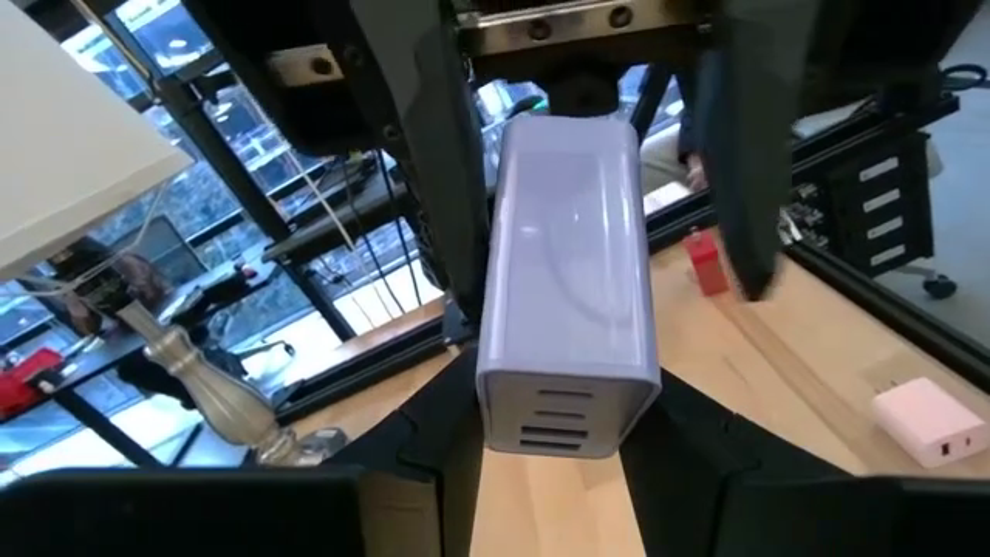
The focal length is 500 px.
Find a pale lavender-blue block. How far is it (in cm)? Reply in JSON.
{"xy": [565, 265], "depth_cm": 8.2}
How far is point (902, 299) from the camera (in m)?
0.421
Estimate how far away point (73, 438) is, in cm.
350.7
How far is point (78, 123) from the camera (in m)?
0.372
